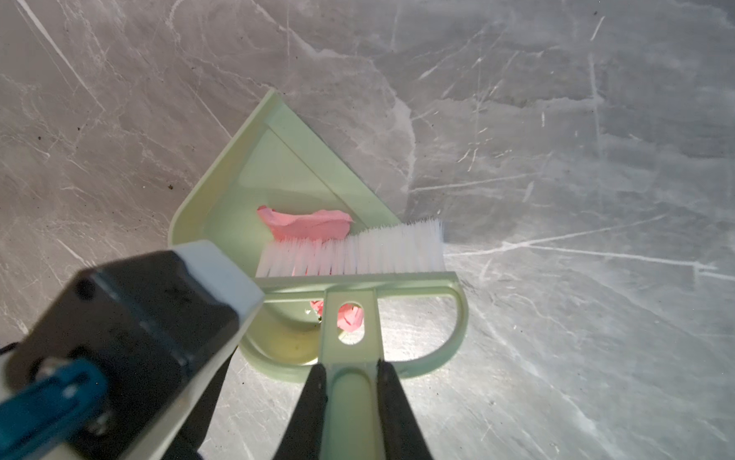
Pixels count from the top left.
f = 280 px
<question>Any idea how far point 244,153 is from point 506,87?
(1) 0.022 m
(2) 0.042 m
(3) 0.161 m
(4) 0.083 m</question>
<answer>(3) 0.161 m</answer>
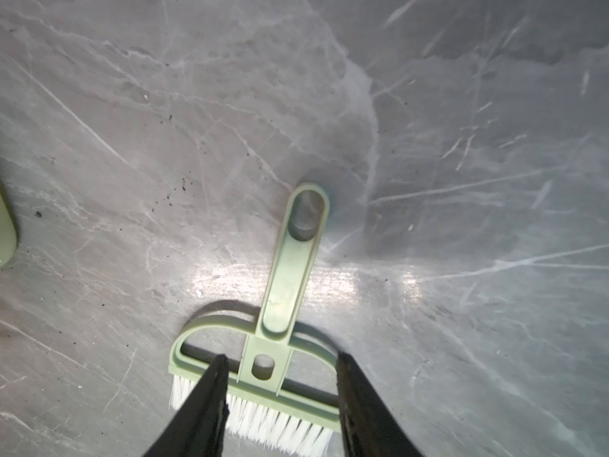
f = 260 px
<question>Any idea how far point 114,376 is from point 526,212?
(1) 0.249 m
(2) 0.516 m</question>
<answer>(1) 0.249 m</answer>
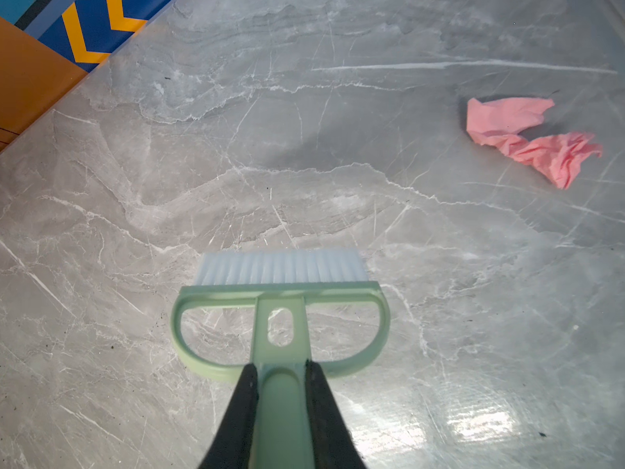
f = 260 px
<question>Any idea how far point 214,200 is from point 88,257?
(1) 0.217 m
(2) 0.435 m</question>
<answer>(1) 0.217 m</answer>
